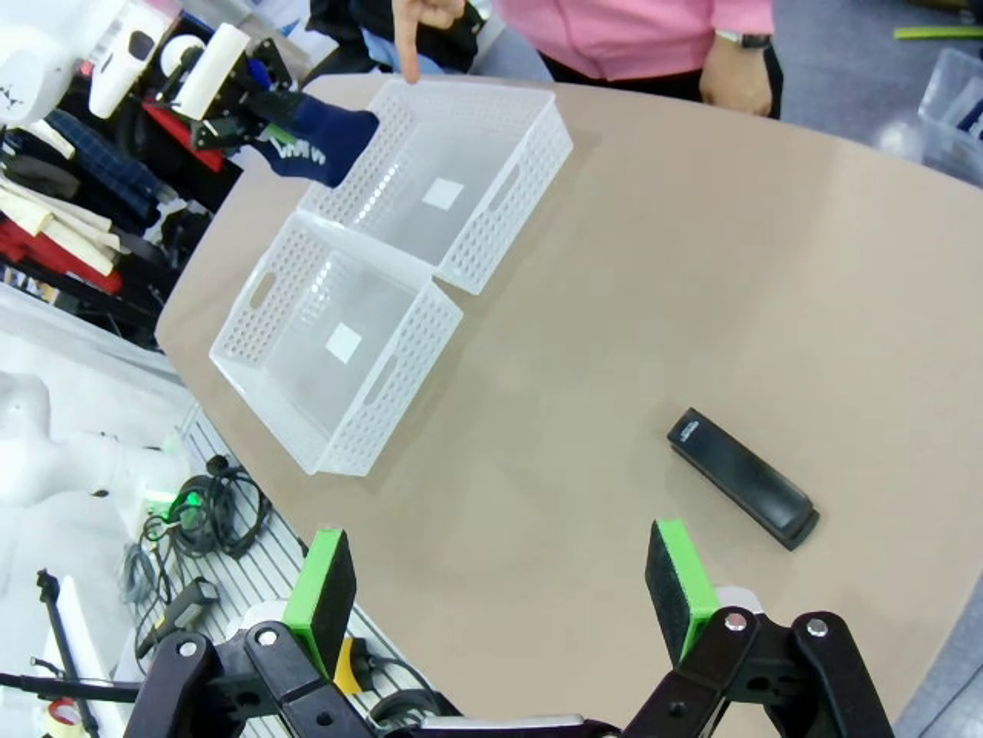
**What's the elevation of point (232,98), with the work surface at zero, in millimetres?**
about 266 millimeters

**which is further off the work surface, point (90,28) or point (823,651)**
point (90,28)

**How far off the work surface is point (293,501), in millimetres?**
about 0 millimeters

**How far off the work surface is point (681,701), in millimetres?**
about 317 millimeters

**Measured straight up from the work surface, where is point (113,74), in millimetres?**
about 377 millimeters

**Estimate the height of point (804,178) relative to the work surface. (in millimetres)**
about 0 millimeters

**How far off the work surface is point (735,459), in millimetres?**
about 37 millimeters

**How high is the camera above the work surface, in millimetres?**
about 408 millimeters

